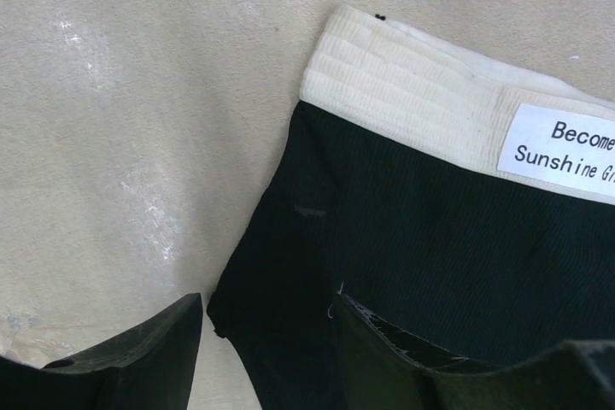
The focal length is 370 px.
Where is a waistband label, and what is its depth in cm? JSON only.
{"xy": [565, 147], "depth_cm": 14.5}
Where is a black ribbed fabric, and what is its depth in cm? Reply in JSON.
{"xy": [480, 258], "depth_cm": 16.1}
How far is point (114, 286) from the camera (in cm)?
16.1
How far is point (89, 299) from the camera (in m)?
0.162
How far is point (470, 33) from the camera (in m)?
0.141
